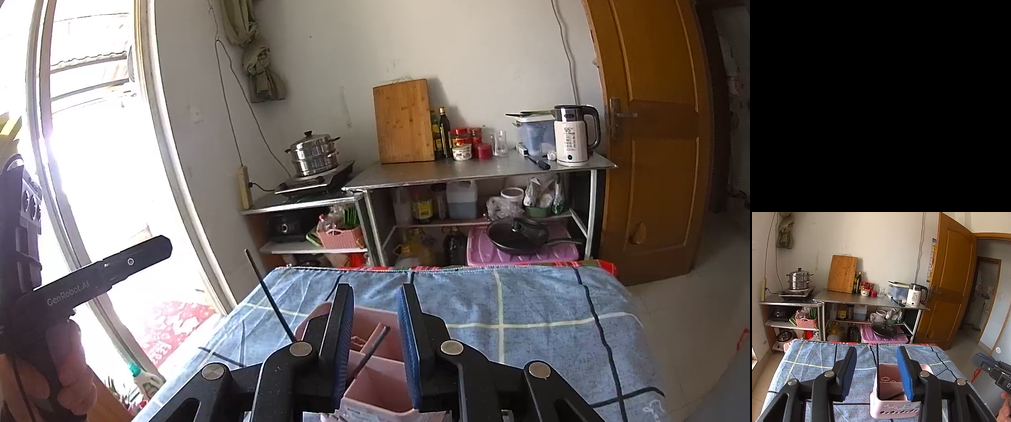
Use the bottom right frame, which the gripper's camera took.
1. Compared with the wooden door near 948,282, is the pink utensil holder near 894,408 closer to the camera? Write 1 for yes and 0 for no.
1
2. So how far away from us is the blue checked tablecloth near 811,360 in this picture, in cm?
41.1 centimeters
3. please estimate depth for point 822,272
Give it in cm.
133.5 centimeters
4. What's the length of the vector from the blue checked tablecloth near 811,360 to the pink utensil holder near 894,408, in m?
0.343 meters
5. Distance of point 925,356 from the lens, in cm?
57.0 centimeters
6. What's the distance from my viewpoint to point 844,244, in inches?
50.1 inches
